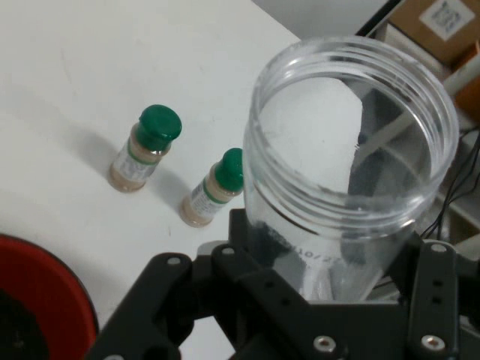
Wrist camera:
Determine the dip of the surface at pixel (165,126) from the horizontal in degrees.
3°
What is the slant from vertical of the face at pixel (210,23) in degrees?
90°
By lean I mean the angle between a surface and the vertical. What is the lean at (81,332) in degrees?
22°
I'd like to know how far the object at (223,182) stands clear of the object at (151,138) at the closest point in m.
0.04 m
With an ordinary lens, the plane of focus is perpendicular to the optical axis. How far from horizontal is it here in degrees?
44°
